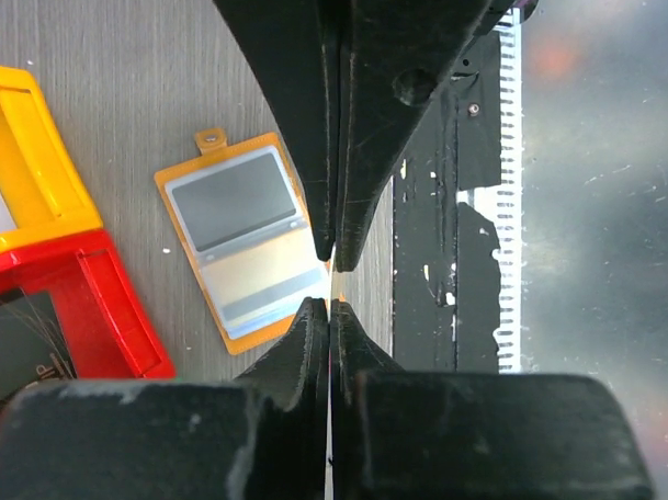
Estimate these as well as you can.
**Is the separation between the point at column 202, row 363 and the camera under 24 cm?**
nope

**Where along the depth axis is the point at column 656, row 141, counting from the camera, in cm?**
43.8

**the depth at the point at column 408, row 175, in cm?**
38.6

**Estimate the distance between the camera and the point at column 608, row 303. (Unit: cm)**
42.7

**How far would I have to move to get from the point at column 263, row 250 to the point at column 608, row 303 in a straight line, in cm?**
34.5

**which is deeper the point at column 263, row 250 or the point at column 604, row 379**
point at column 604, row 379

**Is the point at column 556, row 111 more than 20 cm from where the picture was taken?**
yep

